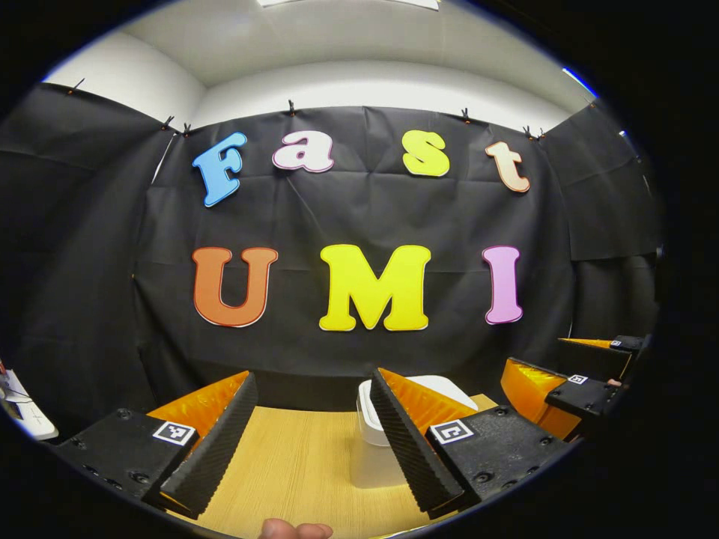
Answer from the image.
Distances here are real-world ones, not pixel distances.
| range the point at (150, 174) to the point at (340, 382) | 117 cm |
| distance camera to the point at (495, 296) | 65 cm |
| estimated 3D distance, the point at (495, 296) to the point at (293, 263) | 62 cm |
| range to the point at (314, 267) | 66 cm |
